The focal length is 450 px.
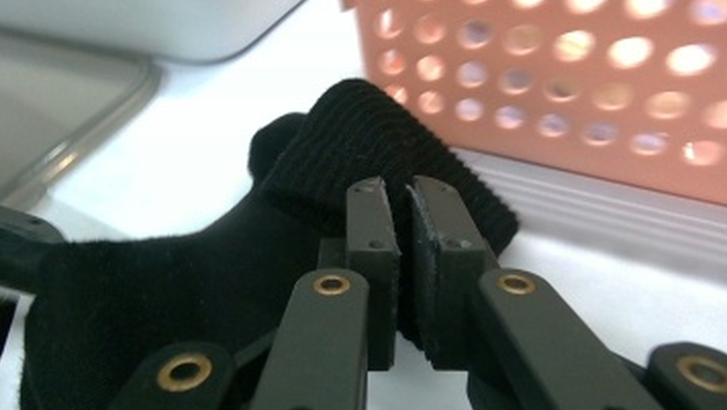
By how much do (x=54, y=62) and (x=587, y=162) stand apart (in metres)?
0.301

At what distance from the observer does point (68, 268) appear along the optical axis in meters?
0.101

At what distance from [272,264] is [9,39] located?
301 millimetres

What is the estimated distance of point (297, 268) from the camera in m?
0.129

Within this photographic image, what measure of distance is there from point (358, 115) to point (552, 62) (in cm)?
6.6

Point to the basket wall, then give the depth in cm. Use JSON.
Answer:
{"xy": [593, 72], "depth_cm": 13.3}

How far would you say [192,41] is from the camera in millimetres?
237

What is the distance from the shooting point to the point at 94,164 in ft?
0.666

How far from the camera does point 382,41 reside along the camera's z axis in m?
0.158

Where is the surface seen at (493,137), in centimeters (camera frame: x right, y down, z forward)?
(5.0, -2.6, 16.9)

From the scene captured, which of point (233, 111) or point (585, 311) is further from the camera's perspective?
point (233, 111)

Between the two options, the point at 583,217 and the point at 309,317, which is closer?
the point at 309,317

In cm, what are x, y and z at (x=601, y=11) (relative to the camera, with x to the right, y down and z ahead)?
(6.5, -5.3, 11.9)

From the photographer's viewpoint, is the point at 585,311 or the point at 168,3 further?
the point at 168,3

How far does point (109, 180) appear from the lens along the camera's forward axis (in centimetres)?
19.5

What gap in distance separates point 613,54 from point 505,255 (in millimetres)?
67

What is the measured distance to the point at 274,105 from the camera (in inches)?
8.60

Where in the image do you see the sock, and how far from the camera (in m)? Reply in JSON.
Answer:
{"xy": [380, 154], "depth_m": 0.115}

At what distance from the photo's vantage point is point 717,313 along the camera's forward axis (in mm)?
127
